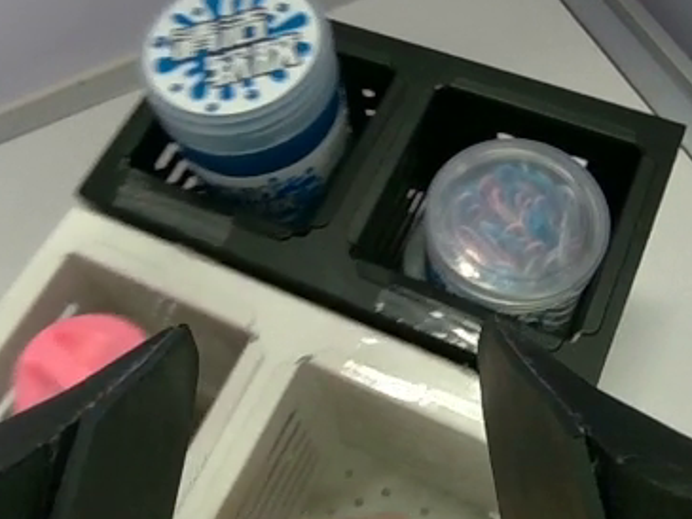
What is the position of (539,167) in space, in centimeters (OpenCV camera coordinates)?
(6.4, -3.1, 24.8)

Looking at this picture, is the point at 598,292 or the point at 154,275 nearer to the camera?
the point at 598,292

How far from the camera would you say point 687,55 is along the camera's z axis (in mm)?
458

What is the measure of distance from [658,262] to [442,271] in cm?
18.0

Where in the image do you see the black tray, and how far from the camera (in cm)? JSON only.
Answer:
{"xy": [643, 165], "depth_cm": 24.6}

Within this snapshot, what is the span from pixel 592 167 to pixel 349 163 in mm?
86

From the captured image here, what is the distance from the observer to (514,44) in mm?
443

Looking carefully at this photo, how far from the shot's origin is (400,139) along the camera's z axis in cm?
26.1

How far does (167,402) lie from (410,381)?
0.103 meters

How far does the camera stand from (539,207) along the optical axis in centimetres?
24.2

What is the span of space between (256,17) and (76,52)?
0.269 metres

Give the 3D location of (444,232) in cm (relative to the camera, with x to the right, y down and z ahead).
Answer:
(3.2, -0.9, 24.3)

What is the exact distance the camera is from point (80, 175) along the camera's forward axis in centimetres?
43.2

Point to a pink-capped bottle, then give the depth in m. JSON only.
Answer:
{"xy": [74, 353], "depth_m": 0.207}

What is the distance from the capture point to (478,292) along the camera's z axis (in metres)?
0.233

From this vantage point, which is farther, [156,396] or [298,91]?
[298,91]

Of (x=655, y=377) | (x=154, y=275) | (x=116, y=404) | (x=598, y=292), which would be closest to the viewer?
(x=116, y=404)

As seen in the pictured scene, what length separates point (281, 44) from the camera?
0.240 metres

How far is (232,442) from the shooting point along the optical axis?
21.8cm
